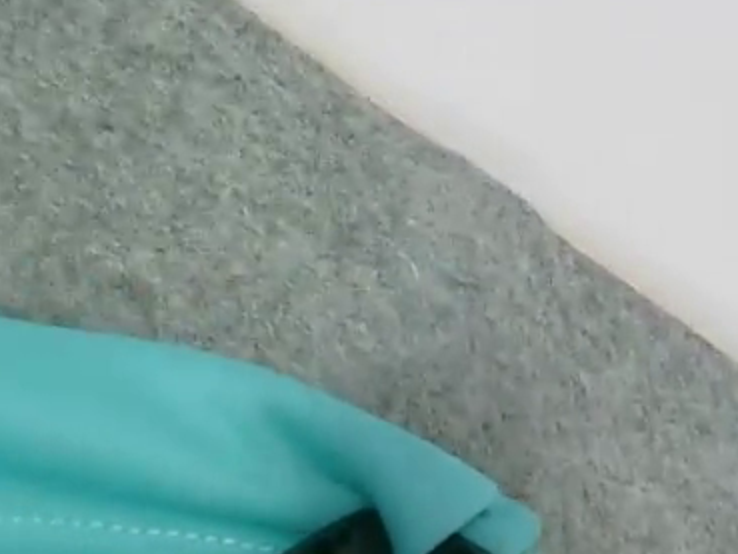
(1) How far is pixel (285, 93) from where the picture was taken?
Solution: I'd estimate 24.9 centimeters.
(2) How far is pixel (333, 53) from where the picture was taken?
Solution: I'd estimate 26.9 centimeters.
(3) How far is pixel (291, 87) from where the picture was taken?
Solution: I'd estimate 25.1 centimeters.
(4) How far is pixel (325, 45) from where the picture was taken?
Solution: I'd estimate 26.9 centimeters.
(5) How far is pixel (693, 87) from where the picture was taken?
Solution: I'd estimate 24.1 centimeters.
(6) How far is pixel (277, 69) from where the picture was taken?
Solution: I'd estimate 25.1 centimeters.
